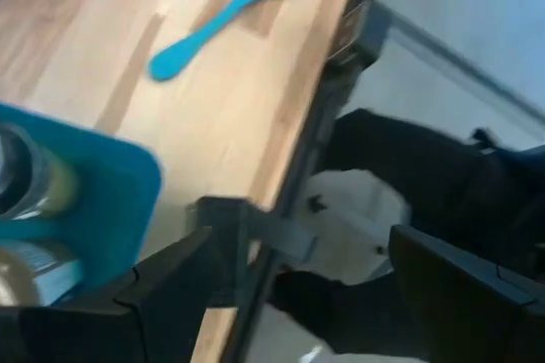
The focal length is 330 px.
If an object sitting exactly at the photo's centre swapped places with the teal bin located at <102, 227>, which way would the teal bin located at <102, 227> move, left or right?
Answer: right
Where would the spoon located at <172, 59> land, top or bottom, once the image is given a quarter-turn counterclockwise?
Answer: bottom
